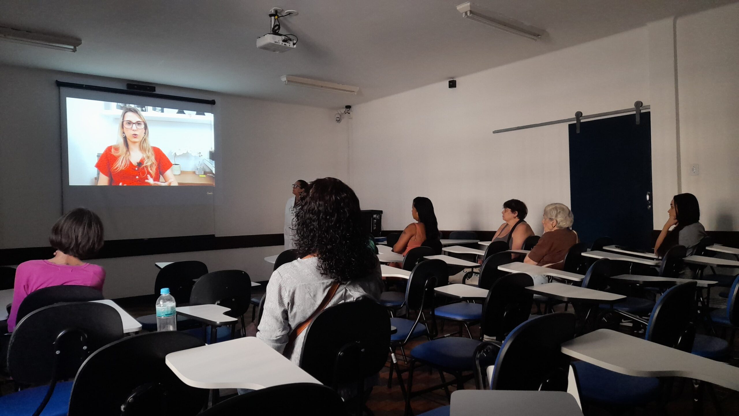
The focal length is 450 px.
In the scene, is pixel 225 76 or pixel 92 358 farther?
pixel 225 76

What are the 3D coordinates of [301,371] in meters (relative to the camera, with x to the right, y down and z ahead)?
(-0.20, 0.48, 1.33)

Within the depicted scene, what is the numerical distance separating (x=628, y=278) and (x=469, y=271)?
1.79m

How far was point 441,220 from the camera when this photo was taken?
690cm

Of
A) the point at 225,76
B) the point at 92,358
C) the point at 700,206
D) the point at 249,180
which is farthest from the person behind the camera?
the point at 249,180

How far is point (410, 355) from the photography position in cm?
227

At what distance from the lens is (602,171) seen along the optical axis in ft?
17.1

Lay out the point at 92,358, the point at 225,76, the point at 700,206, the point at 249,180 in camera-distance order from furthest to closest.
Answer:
the point at 249,180 > the point at 225,76 > the point at 700,206 > the point at 92,358

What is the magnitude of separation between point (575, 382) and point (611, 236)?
4224mm

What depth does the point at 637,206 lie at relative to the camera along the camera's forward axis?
196 inches

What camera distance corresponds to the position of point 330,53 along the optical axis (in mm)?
5242

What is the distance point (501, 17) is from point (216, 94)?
4.53 m

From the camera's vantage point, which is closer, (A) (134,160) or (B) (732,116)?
(B) (732,116)

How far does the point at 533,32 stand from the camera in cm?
472

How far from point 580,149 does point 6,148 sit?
686 cm

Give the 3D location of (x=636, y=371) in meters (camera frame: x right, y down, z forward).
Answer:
(0.80, 0.49, 1.35)

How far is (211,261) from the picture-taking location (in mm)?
6953

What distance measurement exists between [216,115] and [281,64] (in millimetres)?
1923

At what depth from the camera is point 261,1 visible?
12.6ft

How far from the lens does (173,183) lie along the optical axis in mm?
6590

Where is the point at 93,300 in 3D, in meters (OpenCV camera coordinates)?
(-1.39, 0.46, 2.27)

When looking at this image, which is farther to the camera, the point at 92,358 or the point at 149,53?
the point at 149,53

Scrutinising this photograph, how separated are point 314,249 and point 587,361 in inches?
39.7
